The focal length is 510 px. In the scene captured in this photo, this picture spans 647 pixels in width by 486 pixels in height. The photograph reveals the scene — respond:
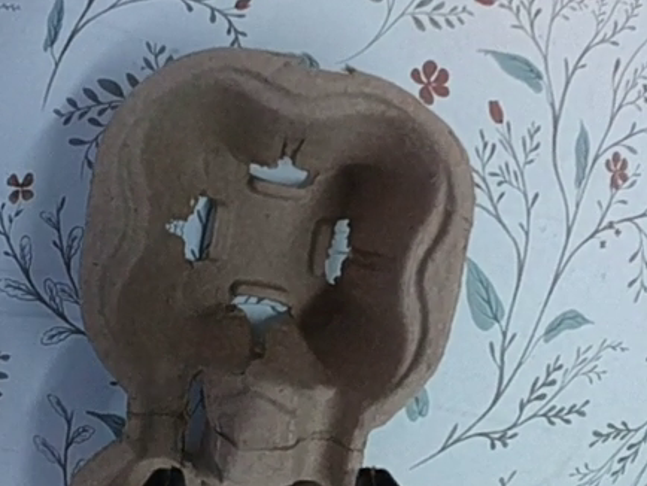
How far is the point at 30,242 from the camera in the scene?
0.16 metres

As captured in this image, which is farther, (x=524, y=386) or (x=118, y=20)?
(x=524, y=386)

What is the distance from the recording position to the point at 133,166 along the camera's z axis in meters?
0.13

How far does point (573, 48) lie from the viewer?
0.20 m

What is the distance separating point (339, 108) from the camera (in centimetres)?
13.5

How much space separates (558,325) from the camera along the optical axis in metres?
0.20

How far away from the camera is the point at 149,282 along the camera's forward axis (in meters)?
0.14

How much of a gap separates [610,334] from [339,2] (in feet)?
0.59

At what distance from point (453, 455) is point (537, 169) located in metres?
0.12

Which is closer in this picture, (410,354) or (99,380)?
(410,354)

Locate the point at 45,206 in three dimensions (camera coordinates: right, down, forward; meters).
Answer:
(-0.099, -0.013, 0.163)

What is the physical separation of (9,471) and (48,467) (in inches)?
0.73

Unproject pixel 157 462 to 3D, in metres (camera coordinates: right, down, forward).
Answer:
(-0.046, 0.063, 0.129)

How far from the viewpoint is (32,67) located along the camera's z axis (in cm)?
16.1

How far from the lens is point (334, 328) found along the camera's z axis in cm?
16.9

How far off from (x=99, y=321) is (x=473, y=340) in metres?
0.14
